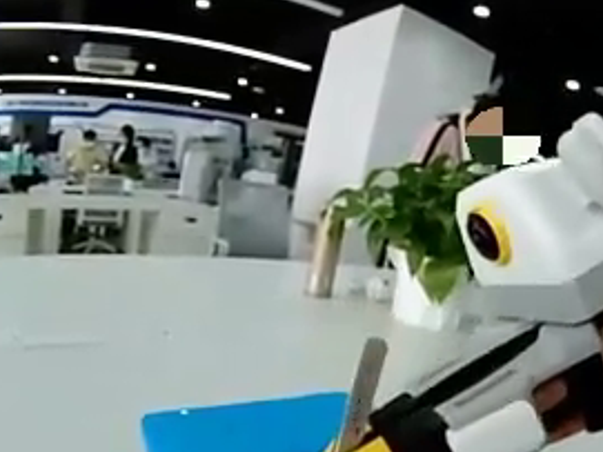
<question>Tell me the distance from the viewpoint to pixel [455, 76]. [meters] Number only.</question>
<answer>3.16</answer>
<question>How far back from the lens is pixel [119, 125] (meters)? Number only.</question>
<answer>5.14</answer>
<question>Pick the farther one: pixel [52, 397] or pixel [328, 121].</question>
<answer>pixel [328, 121]</answer>
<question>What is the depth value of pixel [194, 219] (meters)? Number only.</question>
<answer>2.69</answer>
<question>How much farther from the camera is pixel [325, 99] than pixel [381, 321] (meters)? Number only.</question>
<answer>2.75</answer>
